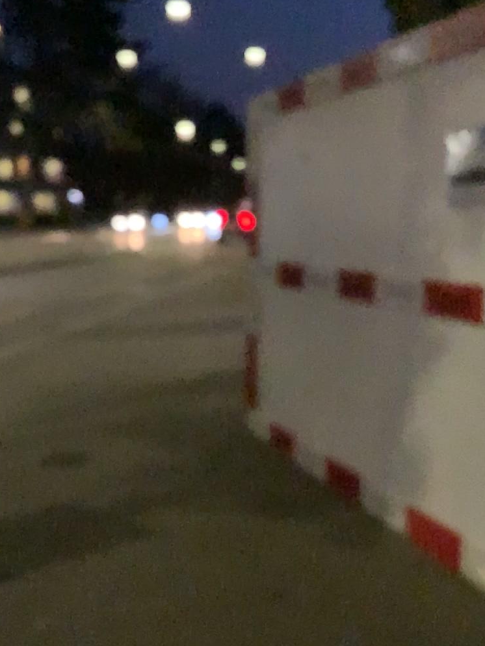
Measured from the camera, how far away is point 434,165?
4235 mm

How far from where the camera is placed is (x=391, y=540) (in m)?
4.58

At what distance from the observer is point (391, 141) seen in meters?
4.62

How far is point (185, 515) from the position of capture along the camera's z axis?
489 centimetres

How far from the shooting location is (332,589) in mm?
3928

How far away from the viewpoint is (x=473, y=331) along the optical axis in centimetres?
397

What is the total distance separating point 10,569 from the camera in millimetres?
4141

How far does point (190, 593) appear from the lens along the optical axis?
3.88 m
